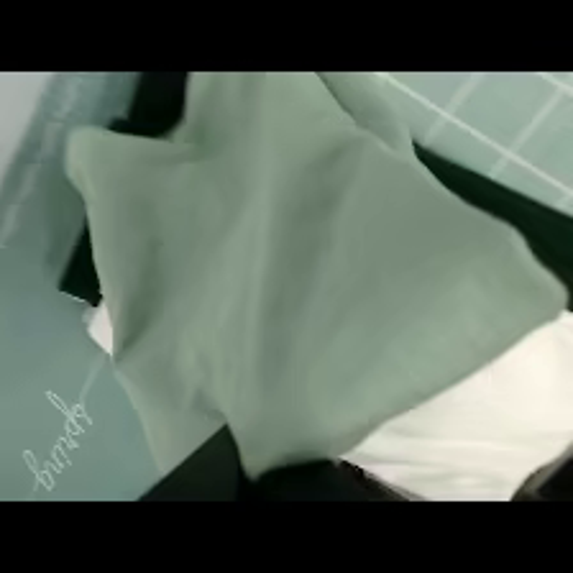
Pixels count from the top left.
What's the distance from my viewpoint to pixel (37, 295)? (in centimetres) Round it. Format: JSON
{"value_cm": 50}
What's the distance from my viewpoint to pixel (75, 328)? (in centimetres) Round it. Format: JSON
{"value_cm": 50}
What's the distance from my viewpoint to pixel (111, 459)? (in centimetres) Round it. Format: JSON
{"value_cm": 53}
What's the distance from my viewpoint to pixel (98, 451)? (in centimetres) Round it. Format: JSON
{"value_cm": 53}
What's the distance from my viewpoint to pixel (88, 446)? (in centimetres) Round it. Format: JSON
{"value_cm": 53}
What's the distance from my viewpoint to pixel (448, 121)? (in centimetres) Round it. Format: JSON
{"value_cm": 39}
